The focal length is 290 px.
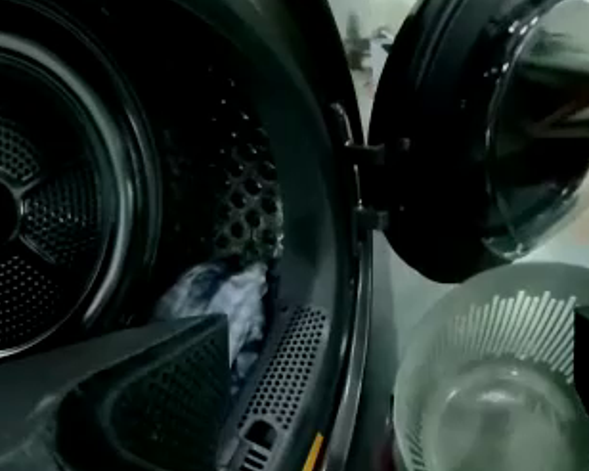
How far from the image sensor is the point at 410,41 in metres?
0.17

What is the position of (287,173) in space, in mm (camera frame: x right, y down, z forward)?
(-7, -52, 248)

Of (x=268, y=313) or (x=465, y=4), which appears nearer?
(x=465, y=4)

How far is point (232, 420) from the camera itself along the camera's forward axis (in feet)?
0.84

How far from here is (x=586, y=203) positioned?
30.1 centimetres

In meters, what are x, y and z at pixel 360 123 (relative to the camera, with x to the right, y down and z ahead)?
(0.052, -0.094, 0.226)

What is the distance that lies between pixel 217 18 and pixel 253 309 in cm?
31.2

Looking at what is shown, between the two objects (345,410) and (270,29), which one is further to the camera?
(345,410)

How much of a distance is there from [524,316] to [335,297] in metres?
0.33

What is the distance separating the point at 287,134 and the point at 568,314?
461 millimetres

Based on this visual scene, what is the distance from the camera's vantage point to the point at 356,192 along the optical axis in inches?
10.06

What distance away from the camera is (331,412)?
29.7 cm

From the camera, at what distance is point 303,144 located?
0.683 ft

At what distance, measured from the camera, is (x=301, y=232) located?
0.28 m

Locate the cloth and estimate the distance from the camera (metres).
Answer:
(239, 293), 0.383 metres

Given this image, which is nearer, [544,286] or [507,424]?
[544,286]

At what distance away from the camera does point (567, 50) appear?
0.531ft

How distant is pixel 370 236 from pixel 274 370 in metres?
0.16
